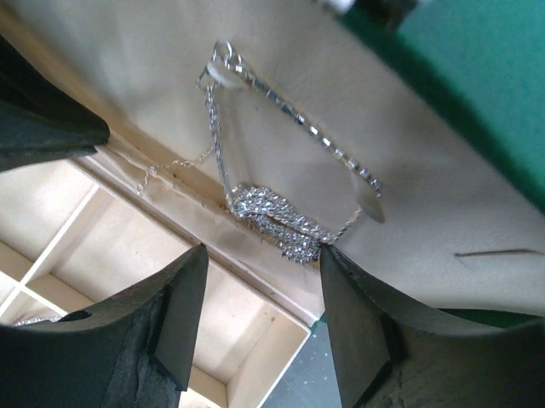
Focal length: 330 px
1. How much more distant from the viewpoint is the spot at pixel (42,258) than the spot at pixel (427,296)? Reply in plain English.
The spot at pixel (42,258) is more remote from the camera than the spot at pixel (427,296) by 4.0 centimetres.
2. Give me the range from the camera to the spot at pixel (469,372). Reply in plain English.
Relative to the camera, the spot at pixel (469,372) sits at a depth of 4.7 centimetres.
3. Checking: how far is the spot at pixel (372,376) from my camera right now? Reply in plain English.
Measured from the camera, the spot at pixel (372,376) is 7.8 centimetres away.
4. Of the two, the spot at pixel (176,202) and the spot at pixel (175,374), which is closest to the camera? Reply in plain English.
Checking the spot at pixel (176,202) against the spot at pixel (175,374), the one with less depth is the spot at pixel (175,374).
5. What depth would a depth sensor at the camera report for the spot at pixel (42,266)? Reply in plain English.
From where the picture was taken, the spot at pixel (42,266) is about 21.3 centimetres away.
6. The spot at pixel (42,258) to the spot at pixel (42,266), how far? Reply in plain English.
The distance from the spot at pixel (42,258) to the spot at pixel (42,266) is 0.6 centimetres.
